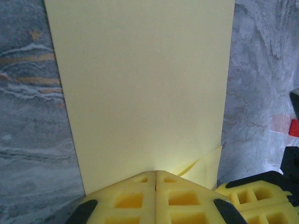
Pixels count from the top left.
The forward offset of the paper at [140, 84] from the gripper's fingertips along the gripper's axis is 0.2 inches.
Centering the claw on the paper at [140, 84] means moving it 0.2 inches left and 1.9 inches up.
